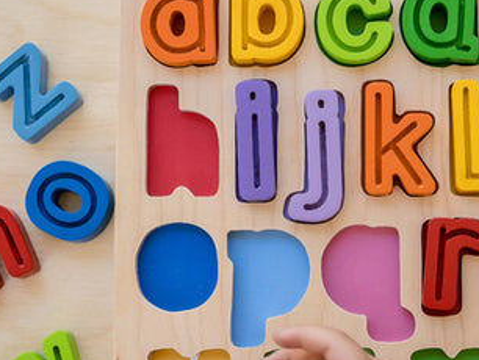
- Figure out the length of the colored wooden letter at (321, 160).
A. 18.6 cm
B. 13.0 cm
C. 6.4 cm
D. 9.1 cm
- C
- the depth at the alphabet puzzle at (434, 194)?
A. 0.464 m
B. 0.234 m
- A
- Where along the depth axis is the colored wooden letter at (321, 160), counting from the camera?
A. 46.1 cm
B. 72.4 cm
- A
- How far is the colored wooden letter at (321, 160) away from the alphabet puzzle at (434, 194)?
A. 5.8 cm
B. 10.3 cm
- A
